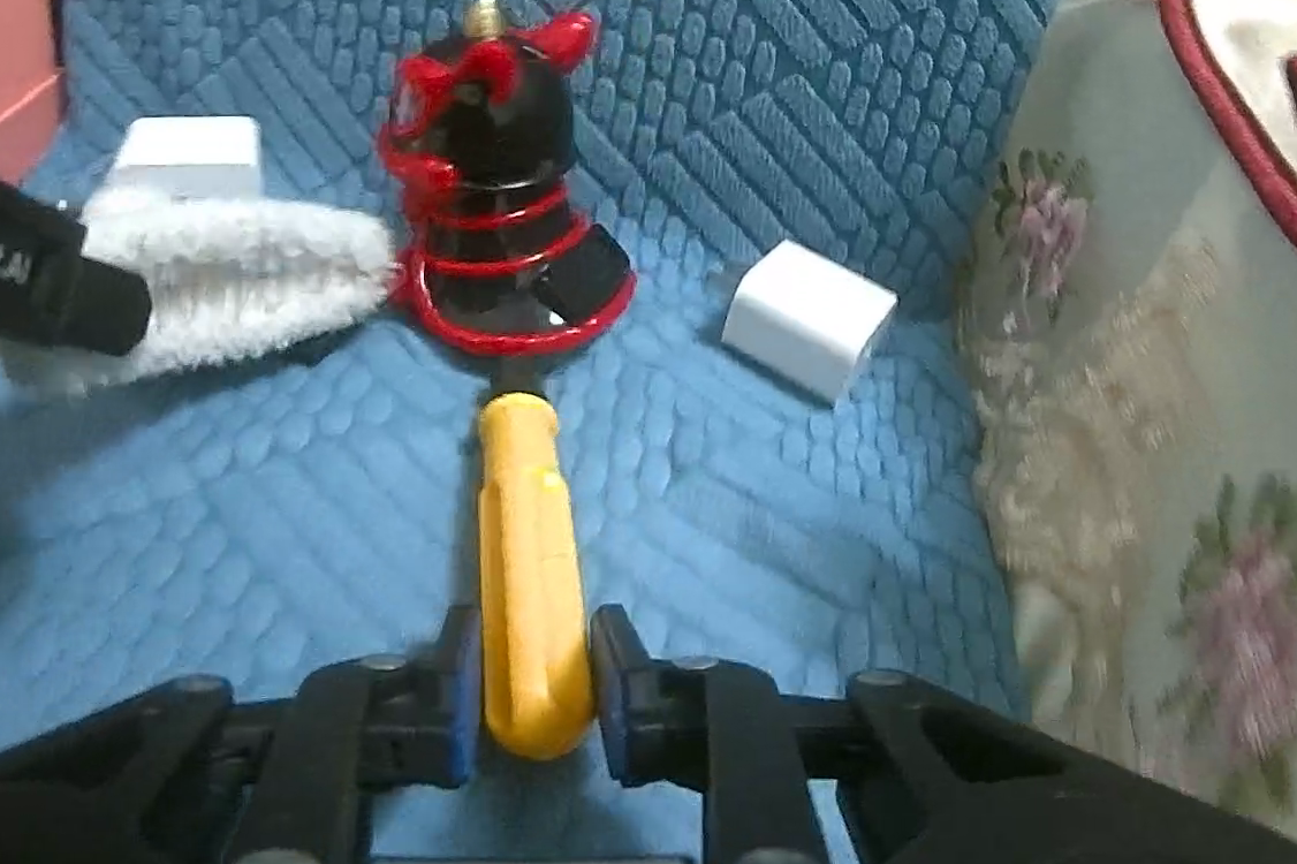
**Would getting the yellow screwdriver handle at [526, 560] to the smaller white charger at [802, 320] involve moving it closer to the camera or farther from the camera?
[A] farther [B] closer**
A

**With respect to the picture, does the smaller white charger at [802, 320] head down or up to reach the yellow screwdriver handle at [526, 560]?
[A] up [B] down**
B

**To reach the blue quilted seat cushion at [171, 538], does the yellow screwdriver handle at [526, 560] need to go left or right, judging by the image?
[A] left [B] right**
A

